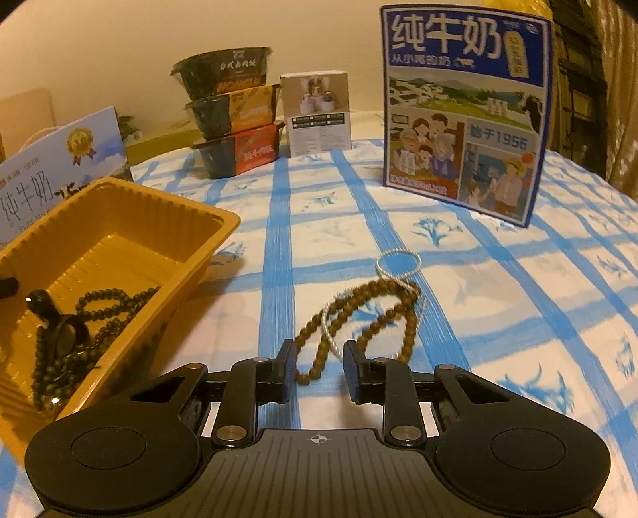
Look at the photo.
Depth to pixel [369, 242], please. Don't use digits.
Twelve inches

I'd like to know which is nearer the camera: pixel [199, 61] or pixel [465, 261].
Pixel [465, 261]

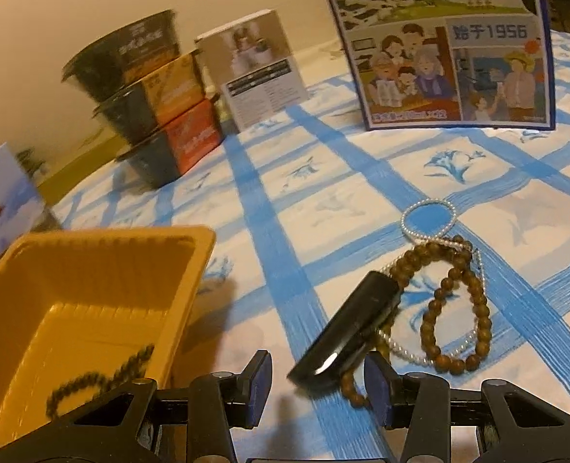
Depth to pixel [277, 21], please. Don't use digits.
Twenty-one inches

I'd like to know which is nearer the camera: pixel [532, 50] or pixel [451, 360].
Pixel [451, 360]

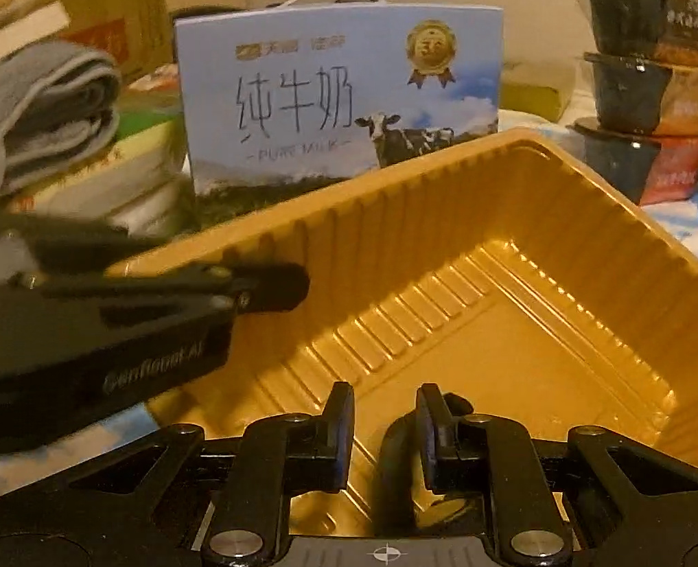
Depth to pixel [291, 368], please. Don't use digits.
Nine inches

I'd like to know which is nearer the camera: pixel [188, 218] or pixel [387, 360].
Pixel [387, 360]

